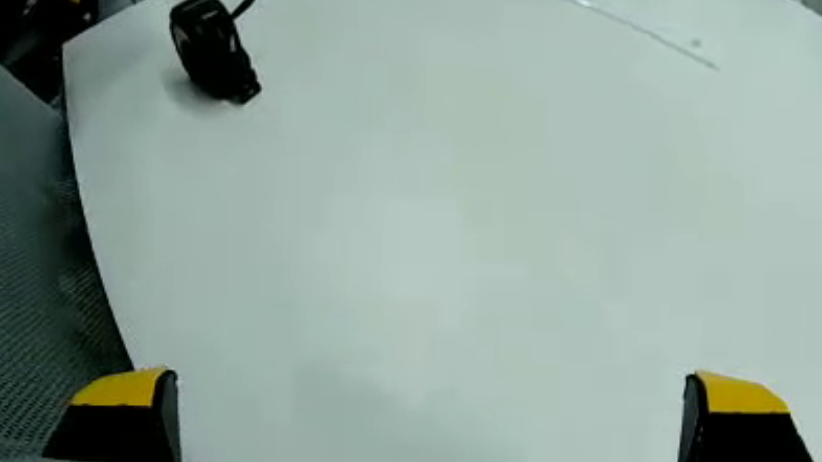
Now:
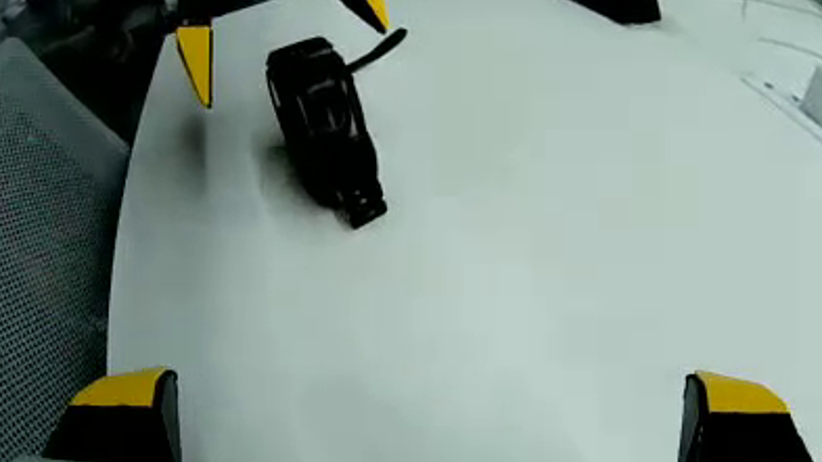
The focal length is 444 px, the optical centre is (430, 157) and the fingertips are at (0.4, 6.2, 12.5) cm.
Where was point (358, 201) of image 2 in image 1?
[243, 88]
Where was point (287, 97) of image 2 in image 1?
[189, 30]
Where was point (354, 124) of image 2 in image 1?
[233, 40]
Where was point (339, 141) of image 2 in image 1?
[224, 50]
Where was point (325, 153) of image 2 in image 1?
[216, 63]
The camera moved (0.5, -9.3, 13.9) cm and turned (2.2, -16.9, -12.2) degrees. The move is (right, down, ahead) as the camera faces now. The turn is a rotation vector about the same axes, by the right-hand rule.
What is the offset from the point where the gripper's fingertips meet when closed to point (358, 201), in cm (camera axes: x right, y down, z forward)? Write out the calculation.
Match in image 1: (243, 88)
Lens distortion: too large to triangulate
Depth by eye ≈ 25.0 cm
Right of the camera = (x - centre x) · depth / focal length = (358 - 430) · 25.0 / 444 = -4.1 cm
Down from the camera = (y - centre y) · depth / focal length = (201 - 157) · 25.0 / 444 = 2.5 cm
From the fingertips = (right, down, depth) - fingertips = (-4.1, 2.5, 25.0) - (0.4, 6.2, 12.5) = (-4.5, -3.7, 12.5) cm
Between the fingers? no
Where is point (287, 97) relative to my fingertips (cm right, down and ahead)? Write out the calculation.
Match in image 1: (189, 30)
Lens distortion: too large to triangulate
Depth by eye ≈ 24.7 cm
Right of the camera ≈ -8.3 cm
Down from the camera ≈ -3.5 cm
From the fingertips = (right, down, depth) - fingertips = (-8.3, -3.5, 24.7) - (0.4, 6.2, 12.5) = (-8.7, -9.7, 12.2) cm
Between the fingers? no
